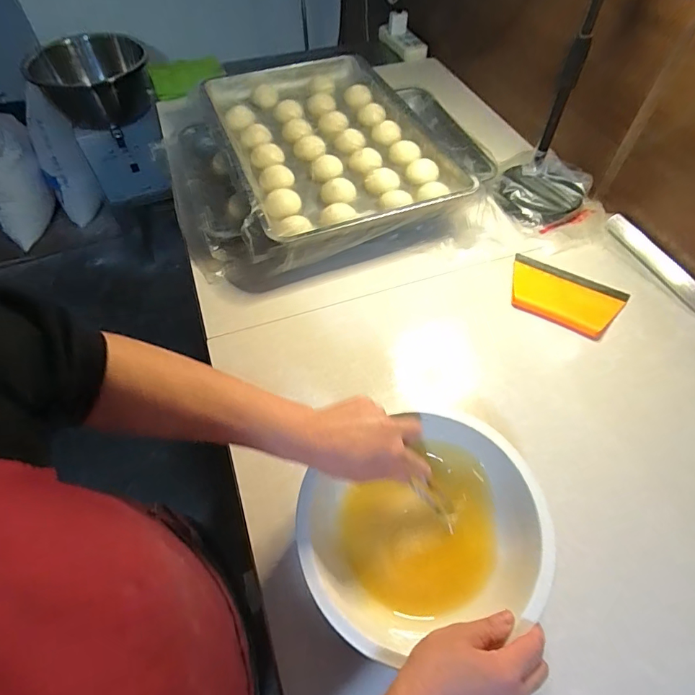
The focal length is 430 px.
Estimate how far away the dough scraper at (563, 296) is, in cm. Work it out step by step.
Opposite edges: (513, 264), (625, 305)
Actual size: about 20.2 cm
Size in pixels = sqrt((625 - 513)^2 + (305 - 264)^2) = 119 px
Depth = focal length * actual size / size in pixels = 430 * 20.2 / 119 = 73.0 cm
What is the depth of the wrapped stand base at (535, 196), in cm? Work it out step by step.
Opposite edges: (490, 187), (591, 187)
Actual size: about 19.9 cm
Size in pixels = 591 - 490 = 101 px
Depth = focal length * actual size / size in pixels = 430 * 19.9 / 101 = 84.7 cm
